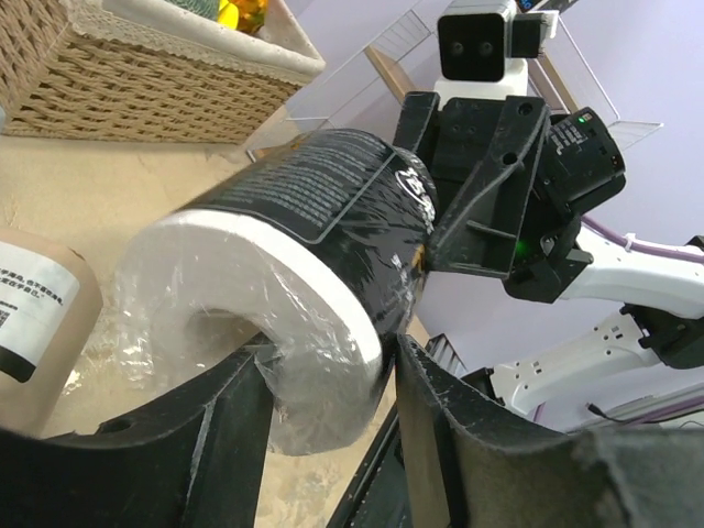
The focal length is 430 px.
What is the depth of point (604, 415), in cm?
83.1
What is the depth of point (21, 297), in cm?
21.7
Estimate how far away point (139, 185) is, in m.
0.47
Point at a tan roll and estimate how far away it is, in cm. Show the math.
Position in the image: (50, 290)
Endpoints: (51, 241), (51, 411)
Span in pixels = 411 − 241 = 170 px
Real span ≈ 9.5 cm
Distance from the camera = focal length × real span ÷ span in pixels = 430 × 9.5 ÷ 170 = 24.0 cm
